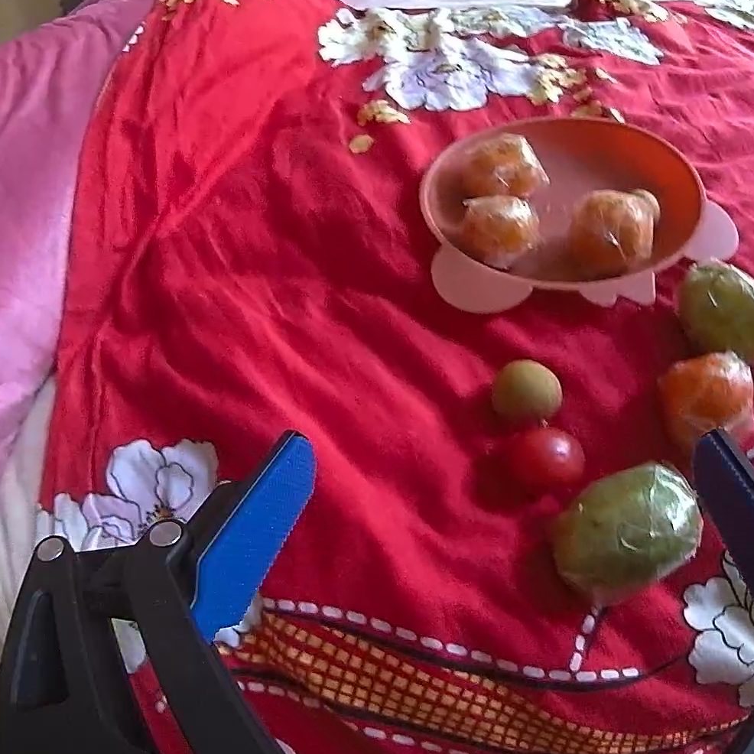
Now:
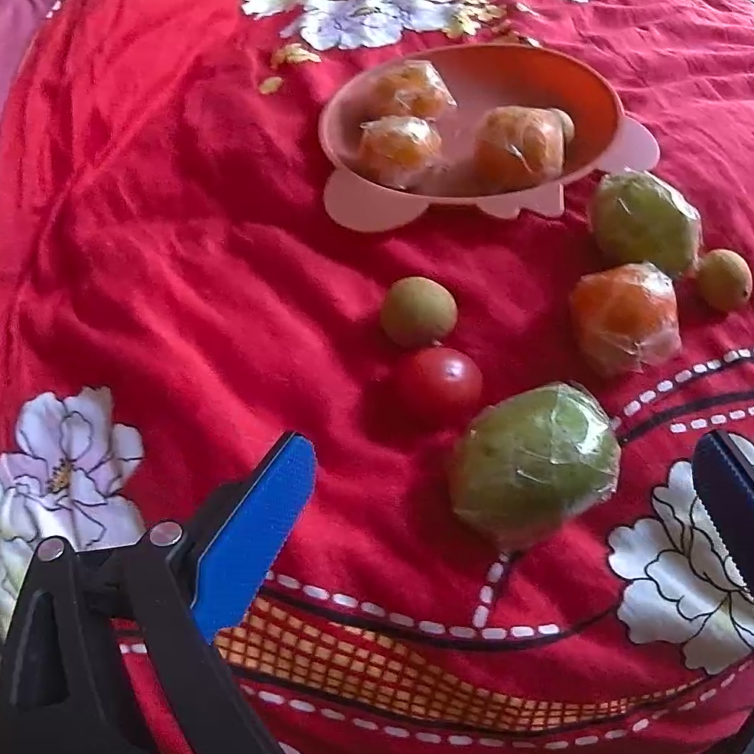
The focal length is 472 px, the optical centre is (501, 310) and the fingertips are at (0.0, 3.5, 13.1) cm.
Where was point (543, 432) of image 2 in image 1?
[643, 508]
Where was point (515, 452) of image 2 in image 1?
[620, 525]
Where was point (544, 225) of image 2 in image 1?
[636, 310]
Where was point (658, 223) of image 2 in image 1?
[740, 316]
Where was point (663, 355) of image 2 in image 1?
[740, 436]
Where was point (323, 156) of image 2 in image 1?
[427, 230]
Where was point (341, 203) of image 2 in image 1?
[450, 282]
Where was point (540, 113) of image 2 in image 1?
[633, 200]
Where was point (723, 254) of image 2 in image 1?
out of view
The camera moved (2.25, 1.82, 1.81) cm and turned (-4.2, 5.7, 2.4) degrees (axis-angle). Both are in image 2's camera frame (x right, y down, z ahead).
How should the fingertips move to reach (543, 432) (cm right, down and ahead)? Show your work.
Same point in image 1: (643, 508)
Lens distortion: too large to triangulate
Depth by eye: about 12.8 cm
Right of the camera = (x - centre x) * depth / focal length = (543 - 501) * 12.8 / 472 = 1.1 cm
Down from the camera = (y - centre y) * depth / focal length = (432 - 310) * 12.8 / 472 = 3.3 cm
From the fingertips = (right, down, depth) - fingertips = (1.1, 3.3, 12.8) - (0.0, 3.5, 13.1) = (1.1, -0.2, -0.3) cm
Between the fingers? yes
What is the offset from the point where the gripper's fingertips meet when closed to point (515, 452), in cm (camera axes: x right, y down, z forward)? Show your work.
Same point in image 1: (620, 525)
Lens distortion: too large to triangulate
Depth by eye: about 12.5 cm
Right of the camera = (x - centre x) * depth / focal length = (515 - 501) * 12.5 / 472 = 0.4 cm
Down from the camera = (y - centre y) * depth / focal length = (452 - 310) * 12.5 / 472 = 3.8 cm
From the fingertips = (right, down, depth) - fingertips = (0.4, 3.8, 12.5) - (0.0, 3.5, 13.1) = (0.4, 0.3, -0.6) cm
Between the fingers? yes
